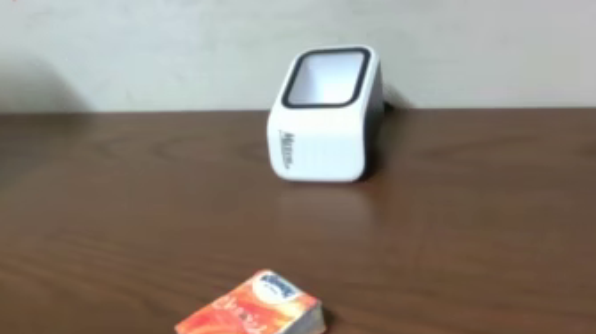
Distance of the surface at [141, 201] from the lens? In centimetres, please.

It's roughly 54.2 centimetres from the lens.

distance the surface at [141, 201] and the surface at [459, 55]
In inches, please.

Roughly 13.6 inches.

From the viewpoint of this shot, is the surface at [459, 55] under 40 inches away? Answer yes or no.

yes

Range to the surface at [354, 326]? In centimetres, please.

I'd estimate 34.7 centimetres.

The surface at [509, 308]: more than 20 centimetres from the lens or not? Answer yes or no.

yes

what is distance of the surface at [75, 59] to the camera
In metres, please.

The depth is 0.779 metres.

